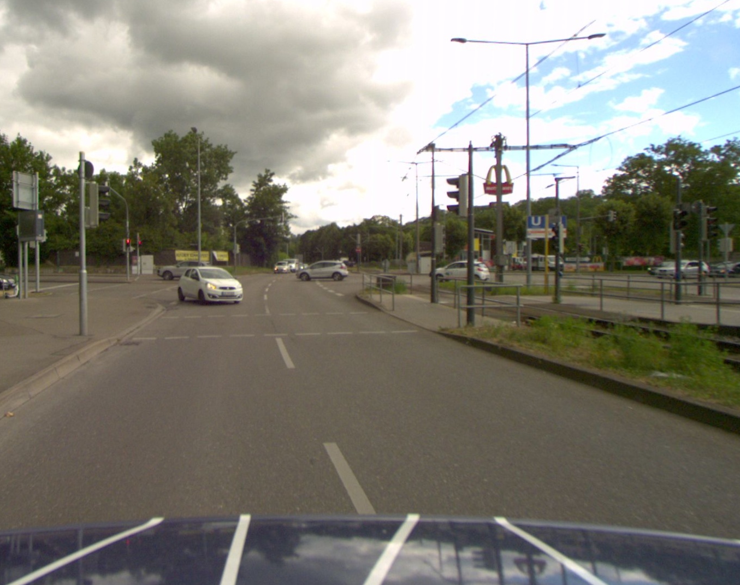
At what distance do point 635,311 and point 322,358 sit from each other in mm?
11931

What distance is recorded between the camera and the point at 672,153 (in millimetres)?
70792

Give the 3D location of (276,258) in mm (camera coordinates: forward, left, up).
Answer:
(72008, 14243, 5023)

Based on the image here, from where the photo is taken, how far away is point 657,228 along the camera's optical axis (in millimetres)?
70051

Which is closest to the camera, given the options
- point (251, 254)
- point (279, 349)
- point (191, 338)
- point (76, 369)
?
point (76, 369)

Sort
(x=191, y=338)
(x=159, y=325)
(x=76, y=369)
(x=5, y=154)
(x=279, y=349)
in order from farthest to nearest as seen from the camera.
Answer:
(x=5, y=154)
(x=159, y=325)
(x=191, y=338)
(x=279, y=349)
(x=76, y=369)

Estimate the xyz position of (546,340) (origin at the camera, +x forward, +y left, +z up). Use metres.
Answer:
(9.20, -2.71, -0.75)

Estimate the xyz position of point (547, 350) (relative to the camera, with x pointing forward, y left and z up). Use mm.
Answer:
(8949, -2639, -894)

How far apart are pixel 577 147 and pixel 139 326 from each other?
924 inches

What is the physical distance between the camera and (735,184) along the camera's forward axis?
2660 inches

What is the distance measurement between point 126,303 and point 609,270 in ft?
206

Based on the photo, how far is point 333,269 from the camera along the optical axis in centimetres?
3951

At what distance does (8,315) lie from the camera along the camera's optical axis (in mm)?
13636

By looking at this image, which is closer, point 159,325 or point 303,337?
point 303,337

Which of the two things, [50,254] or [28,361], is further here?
[50,254]

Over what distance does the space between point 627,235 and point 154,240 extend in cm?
5371

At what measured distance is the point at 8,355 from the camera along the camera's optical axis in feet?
24.0

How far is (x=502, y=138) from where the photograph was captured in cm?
2747

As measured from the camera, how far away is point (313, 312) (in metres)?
16.8

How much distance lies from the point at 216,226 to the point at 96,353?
48.8 meters

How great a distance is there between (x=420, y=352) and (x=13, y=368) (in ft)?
22.8

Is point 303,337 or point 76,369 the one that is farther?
point 303,337

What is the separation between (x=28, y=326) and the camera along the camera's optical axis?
37.4 ft
